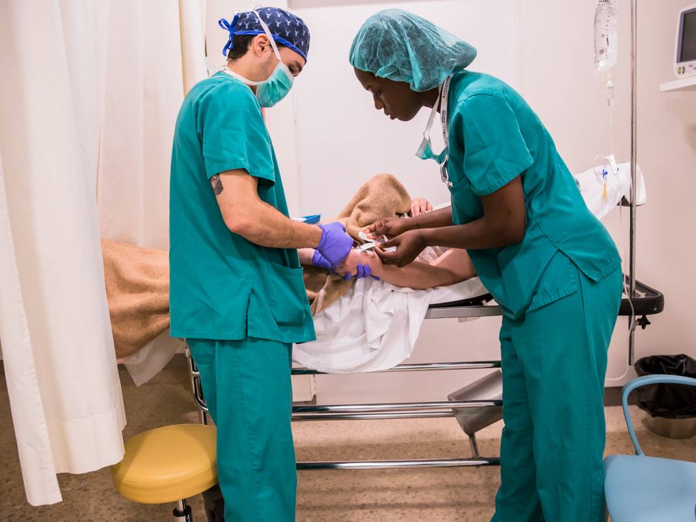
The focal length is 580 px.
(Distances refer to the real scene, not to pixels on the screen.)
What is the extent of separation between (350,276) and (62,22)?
0.92 meters

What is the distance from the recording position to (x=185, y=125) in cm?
126

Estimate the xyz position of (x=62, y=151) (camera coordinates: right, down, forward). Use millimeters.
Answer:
(-568, -217, 1168)

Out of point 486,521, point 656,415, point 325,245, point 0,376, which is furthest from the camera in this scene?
point 0,376

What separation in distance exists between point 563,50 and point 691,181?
0.76 m

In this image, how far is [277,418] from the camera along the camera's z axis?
134 centimetres

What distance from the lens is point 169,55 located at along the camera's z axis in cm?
208

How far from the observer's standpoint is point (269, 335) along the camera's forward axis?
131 centimetres

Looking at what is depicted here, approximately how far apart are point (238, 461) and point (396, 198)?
36.0 inches

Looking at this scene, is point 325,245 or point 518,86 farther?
point 518,86

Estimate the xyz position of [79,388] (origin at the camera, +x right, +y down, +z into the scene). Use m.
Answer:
(-0.57, 0.27, 1.24)

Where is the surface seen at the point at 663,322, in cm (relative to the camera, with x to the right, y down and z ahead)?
(137, 27, 250)

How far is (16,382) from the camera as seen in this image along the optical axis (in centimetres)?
114

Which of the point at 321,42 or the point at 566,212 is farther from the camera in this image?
the point at 321,42

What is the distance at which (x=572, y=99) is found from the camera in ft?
7.64

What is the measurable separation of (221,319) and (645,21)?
2051mm

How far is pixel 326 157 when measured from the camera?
8.07 ft

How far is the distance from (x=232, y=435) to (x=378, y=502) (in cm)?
87

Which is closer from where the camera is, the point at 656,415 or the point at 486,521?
the point at 486,521

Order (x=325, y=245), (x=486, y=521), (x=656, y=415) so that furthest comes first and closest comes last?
(x=656, y=415)
(x=486, y=521)
(x=325, y=245)

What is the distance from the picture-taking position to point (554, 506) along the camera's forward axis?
4.53ft

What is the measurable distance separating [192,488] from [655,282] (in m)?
2.05

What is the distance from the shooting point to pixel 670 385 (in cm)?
225
